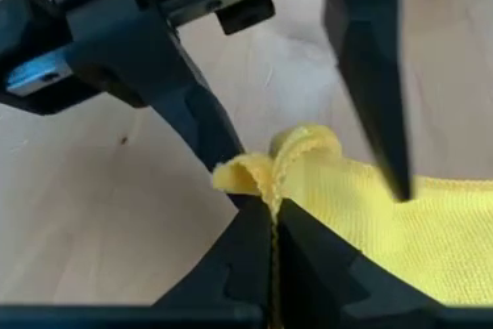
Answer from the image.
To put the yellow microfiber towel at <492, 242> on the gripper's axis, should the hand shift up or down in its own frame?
Shift down.
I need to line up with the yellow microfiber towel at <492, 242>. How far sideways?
Estimate: 0.09 m to the right.
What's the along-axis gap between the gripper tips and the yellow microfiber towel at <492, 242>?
Close to 0.04 m.
